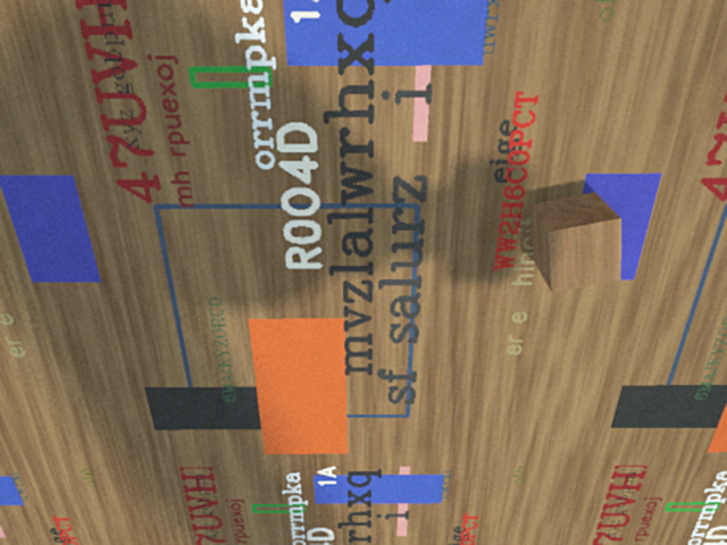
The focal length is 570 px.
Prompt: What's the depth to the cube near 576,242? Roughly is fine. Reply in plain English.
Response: The z-distance from the camera to the cube near 576,242 is 14 cm.

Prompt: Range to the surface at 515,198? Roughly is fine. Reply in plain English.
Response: Looking through the camera, the surface at 515,198 is about 15 cm away.

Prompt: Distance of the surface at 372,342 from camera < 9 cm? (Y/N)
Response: N.

